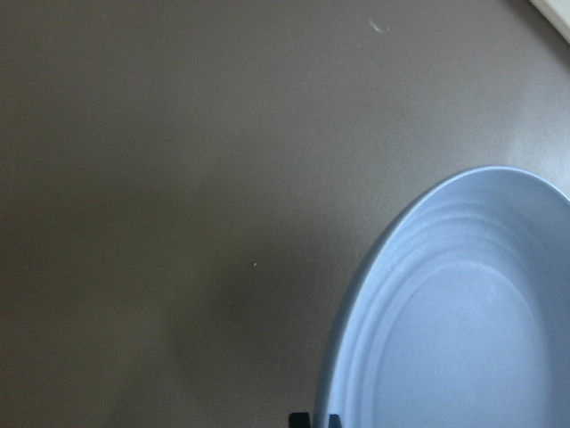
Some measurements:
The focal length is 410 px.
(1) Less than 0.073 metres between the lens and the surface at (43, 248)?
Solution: no
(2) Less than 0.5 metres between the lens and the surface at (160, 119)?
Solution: yes
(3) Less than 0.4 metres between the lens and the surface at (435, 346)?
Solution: yes
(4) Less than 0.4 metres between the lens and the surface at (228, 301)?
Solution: yes
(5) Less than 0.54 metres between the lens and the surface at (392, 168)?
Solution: yes
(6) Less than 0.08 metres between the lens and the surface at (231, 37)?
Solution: no
